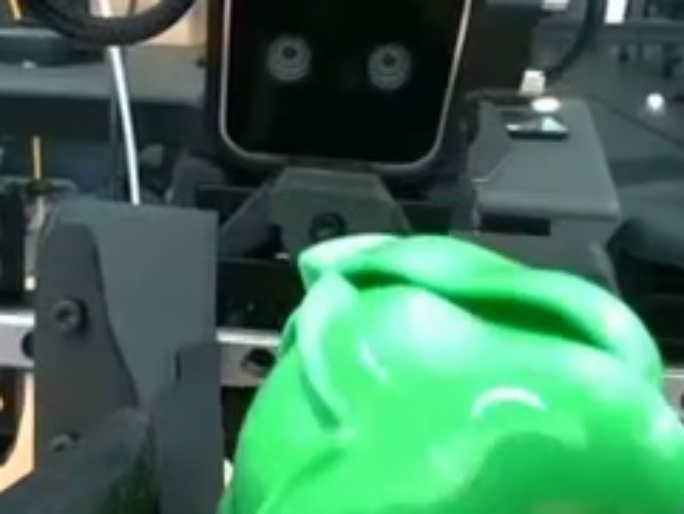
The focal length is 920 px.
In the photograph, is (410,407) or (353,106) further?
(353,106)

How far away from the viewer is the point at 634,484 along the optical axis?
0.06m

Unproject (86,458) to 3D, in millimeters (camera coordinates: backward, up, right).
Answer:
(-86, -19, -25)

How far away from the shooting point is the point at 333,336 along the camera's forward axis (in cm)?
6.5

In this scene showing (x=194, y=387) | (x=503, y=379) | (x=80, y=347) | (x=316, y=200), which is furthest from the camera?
(x=316, y=200)

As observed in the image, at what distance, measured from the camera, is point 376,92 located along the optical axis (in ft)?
0.57

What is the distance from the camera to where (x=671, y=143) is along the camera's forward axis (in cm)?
356.0

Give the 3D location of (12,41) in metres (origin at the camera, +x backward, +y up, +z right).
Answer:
(-0.992, 0.239, -0.365)

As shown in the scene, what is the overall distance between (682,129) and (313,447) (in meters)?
3.73

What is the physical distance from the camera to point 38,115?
2.977 feet

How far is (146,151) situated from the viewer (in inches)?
34.72

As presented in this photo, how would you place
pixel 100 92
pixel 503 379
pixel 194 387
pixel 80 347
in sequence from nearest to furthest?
pixel 503 379 < pixel 194 387 < pixel 80 347 < pixel 100 92

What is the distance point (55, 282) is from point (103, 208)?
0.01 m

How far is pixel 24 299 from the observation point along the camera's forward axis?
167mm

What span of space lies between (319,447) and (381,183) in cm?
12.1

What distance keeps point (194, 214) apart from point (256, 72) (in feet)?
0.12

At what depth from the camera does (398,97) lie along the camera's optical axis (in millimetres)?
174

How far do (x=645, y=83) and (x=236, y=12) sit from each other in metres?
3.60

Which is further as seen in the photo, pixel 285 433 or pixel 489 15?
pixel 489 15

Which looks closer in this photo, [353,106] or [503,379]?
[503,379]

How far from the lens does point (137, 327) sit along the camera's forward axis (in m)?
0.13

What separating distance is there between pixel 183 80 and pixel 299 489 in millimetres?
908

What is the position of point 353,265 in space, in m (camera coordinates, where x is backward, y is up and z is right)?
(-0.072, -0.001, 0.001)
